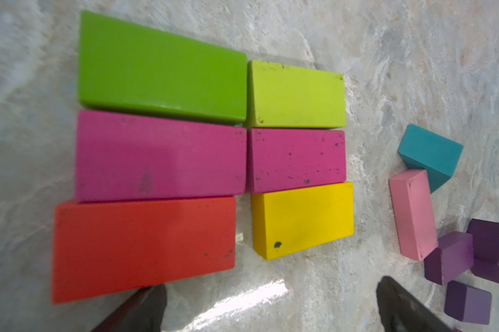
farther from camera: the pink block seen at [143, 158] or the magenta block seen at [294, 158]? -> The magenta block is further away.
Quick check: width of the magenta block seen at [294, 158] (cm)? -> It's about 2.8 cm across.
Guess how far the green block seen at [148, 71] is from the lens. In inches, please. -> Maybe 3.3 in.
